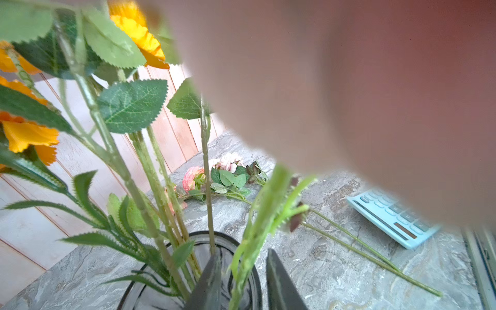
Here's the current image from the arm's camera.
**Question:** Moving the vase and the light blue calculator only sideways so that one eclipses the other as seen from the camera, which gets eclipsed, the light blue calculator or the vase?
**Answer:** The light blue calculator

**Question:** Trading the positions of the vase and the light blue calculator, which of them, the vase or the light blue calculator, moves to the right?
**Answer:** The vase

**Question:** Which side of the light blue calculator do I nudge, left or right, so it ends up farther from the middle of the image?
**Answer:** Left

**Question:** If the camera's far clipping plane were pulled steadily inward, which of the light blue calculator or the vase would get clipped first?
**Answer:** The light blue calculator

